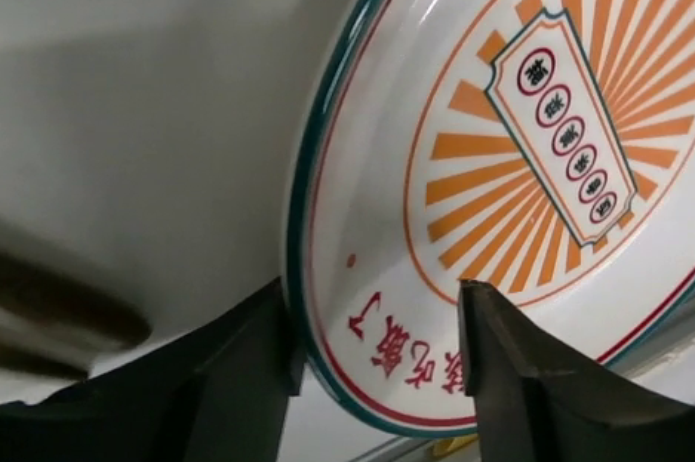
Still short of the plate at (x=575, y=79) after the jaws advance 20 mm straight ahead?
Yep
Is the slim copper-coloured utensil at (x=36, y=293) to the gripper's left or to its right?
left
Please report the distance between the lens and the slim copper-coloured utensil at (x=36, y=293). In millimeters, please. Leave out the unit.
114
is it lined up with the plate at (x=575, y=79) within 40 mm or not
Nope
